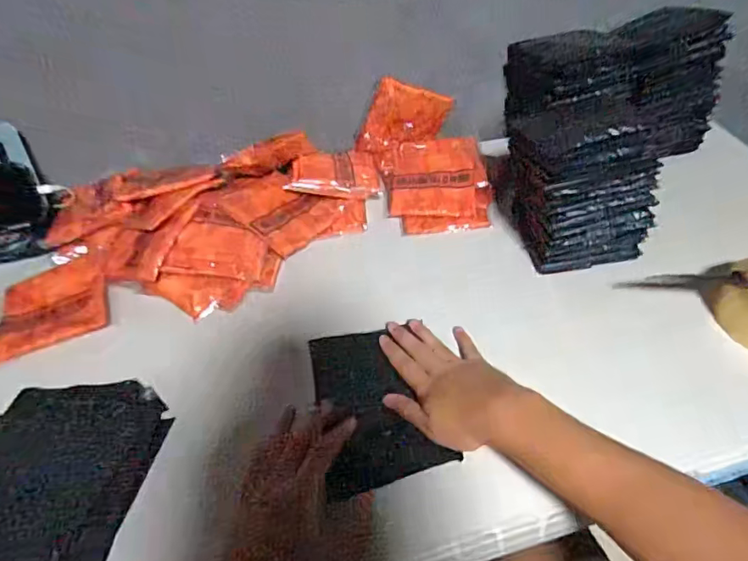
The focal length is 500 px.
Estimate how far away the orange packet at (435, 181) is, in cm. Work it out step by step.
Opposite edges: (382, 177), (487, 176)
Actual size ≈ 15.9 cm
Size in pixels = √((487 − 382)² + (177 − 176)²) = 105 px
Depth = focal length × actual size ÷ size in pixels = 500 × 15.9 ÷ 105 = 75.7 cm
